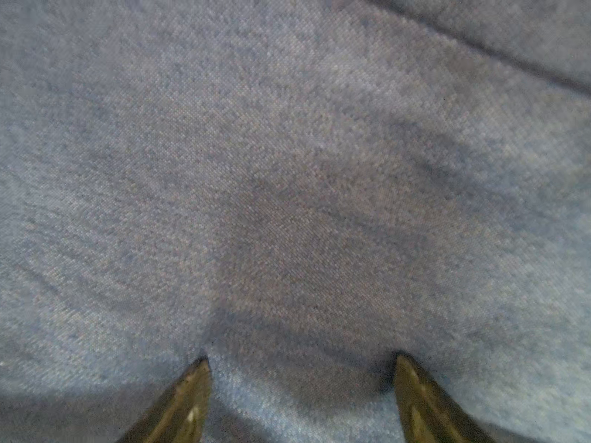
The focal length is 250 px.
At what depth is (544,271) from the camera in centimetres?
8.8

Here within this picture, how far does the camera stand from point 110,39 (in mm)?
100

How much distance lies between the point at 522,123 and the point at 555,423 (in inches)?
4.22

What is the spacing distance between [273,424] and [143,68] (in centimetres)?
14.4

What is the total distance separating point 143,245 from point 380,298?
97 millimetres

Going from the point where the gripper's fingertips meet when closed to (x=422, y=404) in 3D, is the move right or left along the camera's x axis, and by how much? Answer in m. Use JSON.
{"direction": "right", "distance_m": 0.035}

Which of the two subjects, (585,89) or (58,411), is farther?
(58,411)

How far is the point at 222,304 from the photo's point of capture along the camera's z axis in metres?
0.102

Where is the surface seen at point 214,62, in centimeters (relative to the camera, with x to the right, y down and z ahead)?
(-3.0, -5.6, 9.6)

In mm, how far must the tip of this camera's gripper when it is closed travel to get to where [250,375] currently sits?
24

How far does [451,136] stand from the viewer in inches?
3.50

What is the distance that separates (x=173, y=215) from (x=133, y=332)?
0.050 meters

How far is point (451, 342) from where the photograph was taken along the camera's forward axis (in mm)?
94

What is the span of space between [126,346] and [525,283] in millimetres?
160

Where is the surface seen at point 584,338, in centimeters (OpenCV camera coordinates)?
(10.8, 4.1, 8.8)

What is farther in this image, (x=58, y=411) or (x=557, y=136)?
(x=58, y=411)

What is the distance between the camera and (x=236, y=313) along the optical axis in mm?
102

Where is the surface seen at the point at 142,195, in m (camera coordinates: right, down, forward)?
(-0.061, -0.010, 0.101)

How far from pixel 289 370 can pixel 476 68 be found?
0.127m

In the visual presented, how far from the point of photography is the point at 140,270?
0.104 meters

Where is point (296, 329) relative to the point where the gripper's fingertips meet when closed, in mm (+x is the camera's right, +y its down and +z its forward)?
(-2, -11, 6)

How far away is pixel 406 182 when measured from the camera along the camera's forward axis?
92 mm

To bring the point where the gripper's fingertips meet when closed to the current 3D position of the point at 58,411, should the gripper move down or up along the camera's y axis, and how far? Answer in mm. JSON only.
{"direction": "down", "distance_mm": 26}

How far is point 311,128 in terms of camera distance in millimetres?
94
